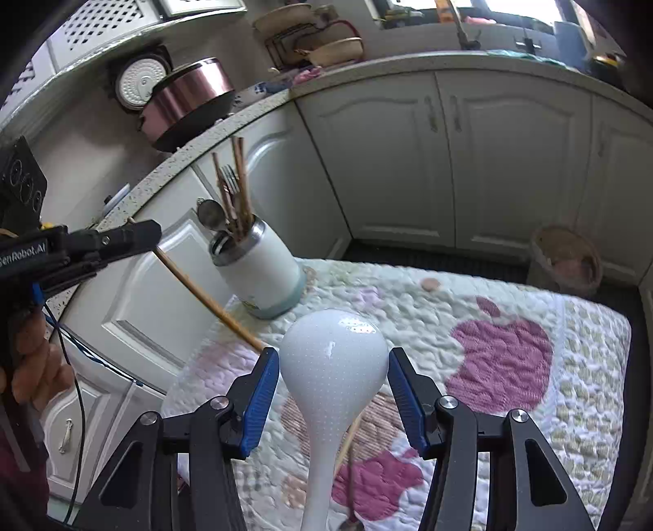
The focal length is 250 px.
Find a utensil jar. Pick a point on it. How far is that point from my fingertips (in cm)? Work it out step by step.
Where the fingertips would meet: pixel (330, 359), depth ≈ 12.9 cm
Utensil jar: pixel (257, 266), depth ≈ 30.2 cm
Ahead = object depth - fingertip depth = 30.2 - 12.9 = 17.3 cm
Right of the fingertips ≈ -8.9 cm
Down from the fingertips ≈ -6.5 cm
Total distance = √(ahead² + right² + down²) = √(17.3² + (-8.9)² + (-6.5)²) = 20.5 cm
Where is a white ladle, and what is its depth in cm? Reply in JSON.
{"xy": [332, 354], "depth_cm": 11.0}
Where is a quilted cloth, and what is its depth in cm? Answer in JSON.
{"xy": [502, 347], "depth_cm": 21.6}
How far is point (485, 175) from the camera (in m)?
0.59
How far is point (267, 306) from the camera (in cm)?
34.4
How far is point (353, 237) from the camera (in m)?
1.12
